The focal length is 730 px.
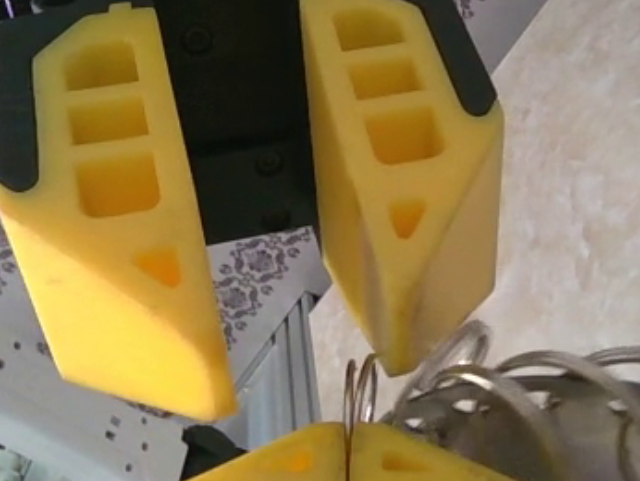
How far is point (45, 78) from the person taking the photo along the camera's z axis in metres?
0.110

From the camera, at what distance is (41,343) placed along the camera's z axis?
0.497 m

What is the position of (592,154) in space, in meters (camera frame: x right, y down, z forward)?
(0.198, -0.063, 0.518)

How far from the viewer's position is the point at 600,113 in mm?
530

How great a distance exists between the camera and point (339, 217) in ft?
0.397

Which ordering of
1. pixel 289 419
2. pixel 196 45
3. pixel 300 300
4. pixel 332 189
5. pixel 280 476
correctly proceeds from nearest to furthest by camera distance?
pixel 280 476, pixel 332 189, pixel 196 45, pixel 289 419, pixel 300 300

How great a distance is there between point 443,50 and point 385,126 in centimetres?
1.8

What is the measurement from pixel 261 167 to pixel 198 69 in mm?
26

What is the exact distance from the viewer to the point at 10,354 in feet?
1.561

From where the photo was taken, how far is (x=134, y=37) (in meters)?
0.115

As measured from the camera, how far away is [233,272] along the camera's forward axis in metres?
0.865

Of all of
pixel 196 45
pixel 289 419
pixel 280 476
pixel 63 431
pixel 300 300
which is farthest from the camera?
pixel 300 300

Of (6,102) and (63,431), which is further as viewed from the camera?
(63,431)

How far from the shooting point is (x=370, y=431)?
88 millimetres

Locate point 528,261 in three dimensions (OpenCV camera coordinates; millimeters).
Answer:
(152, 15, 528)

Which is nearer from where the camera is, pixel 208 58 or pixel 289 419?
pixel 208 58

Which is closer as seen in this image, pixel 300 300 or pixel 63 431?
pixel 63 431

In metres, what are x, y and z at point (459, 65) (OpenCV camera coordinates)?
(0.022, -0.028, 0.113)

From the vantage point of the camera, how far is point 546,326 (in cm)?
48.0

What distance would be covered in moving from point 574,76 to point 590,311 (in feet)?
0.750

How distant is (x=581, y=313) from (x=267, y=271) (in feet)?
1.544

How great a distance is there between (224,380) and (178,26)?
0.078 meters
